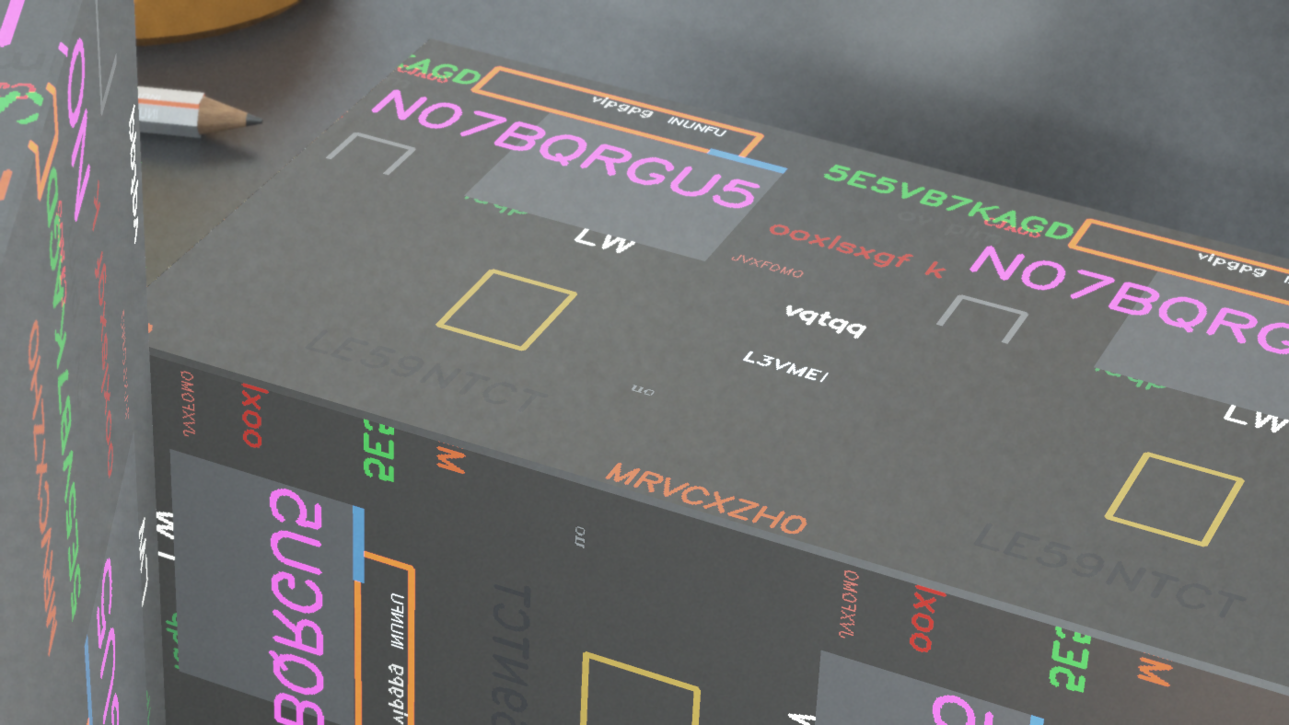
The distance from the camera to the spot at (x=774, y=168) comes out to 57.6 cm.
The Euclidean distance from the spot at (x=774, y=168) to the spot at (x=190, y=381) measures 10.9 cm.
The 3D distance between the spot at (x=1113, y=650) and the spot at (x=469, y=44) comes to 34.8 cm.
The distance from the camera to the spot at (x=513, y=352) comes out to 52.7 cm.
The distance between the lens and the spot at (x=469, y=44) is 78.8 cm.
